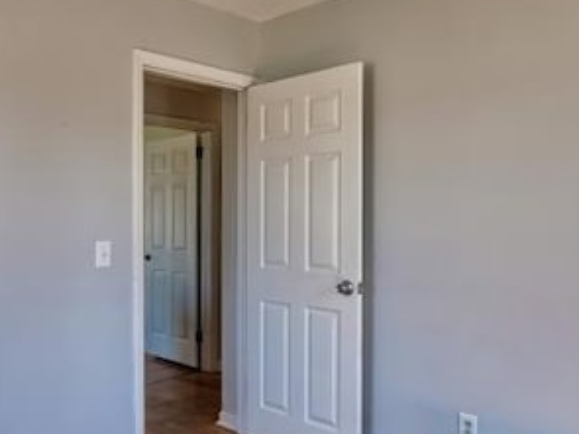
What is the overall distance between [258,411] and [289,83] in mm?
1792

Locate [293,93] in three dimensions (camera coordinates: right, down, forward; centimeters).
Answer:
(1, -65, 314)

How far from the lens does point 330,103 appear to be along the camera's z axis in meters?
3.01

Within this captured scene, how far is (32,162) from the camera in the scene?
94.9 inches

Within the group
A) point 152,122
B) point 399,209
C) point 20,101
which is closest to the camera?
point 20,101

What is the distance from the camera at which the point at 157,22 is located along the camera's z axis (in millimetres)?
2907

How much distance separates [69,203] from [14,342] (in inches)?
24.6

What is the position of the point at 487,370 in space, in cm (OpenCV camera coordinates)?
(81, 64, 263)

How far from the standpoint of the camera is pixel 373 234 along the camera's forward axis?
2984 millimetres

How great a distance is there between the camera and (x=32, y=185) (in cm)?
241

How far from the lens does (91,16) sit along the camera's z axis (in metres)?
2.62

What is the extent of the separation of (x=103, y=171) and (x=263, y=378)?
4.75 ft

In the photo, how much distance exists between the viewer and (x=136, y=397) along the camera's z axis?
2.84 meters

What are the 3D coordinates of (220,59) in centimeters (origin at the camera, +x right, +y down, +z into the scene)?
(-39, -86, 324)

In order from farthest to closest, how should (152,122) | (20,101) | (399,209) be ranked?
(152,122), (399,209), (20,101)

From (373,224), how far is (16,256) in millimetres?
1648

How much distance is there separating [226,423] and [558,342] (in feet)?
6.52

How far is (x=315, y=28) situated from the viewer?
3.22m

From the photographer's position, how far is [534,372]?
2.51 meters

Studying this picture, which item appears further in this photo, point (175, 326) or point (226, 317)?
point (175, 326)

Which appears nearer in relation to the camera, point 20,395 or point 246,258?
point 20,395

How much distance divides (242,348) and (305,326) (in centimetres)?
54

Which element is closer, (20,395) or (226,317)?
(20,395)
